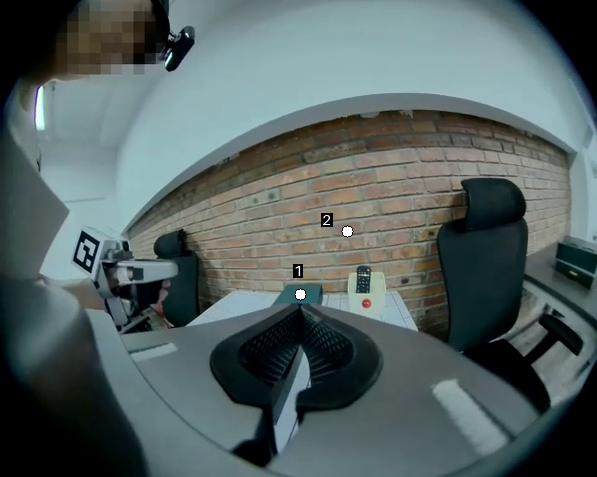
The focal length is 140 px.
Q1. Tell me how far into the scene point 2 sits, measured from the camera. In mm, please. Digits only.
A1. 502

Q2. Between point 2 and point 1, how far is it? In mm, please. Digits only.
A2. 285

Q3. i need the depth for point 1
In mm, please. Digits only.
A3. 482

